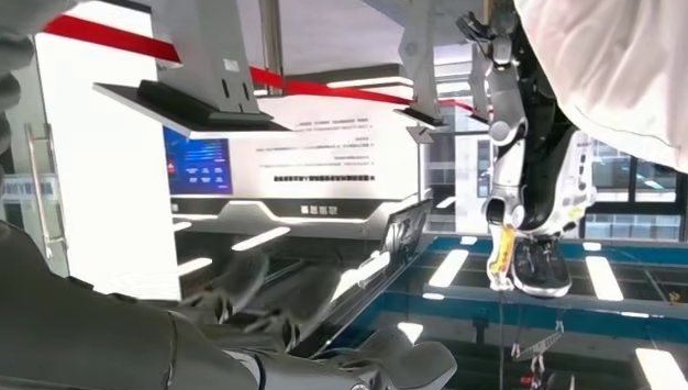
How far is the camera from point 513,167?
67.97 inches

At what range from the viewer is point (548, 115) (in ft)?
5.896

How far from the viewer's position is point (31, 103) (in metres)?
2.915

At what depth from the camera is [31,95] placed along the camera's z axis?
2907 mm

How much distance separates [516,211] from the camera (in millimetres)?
1751
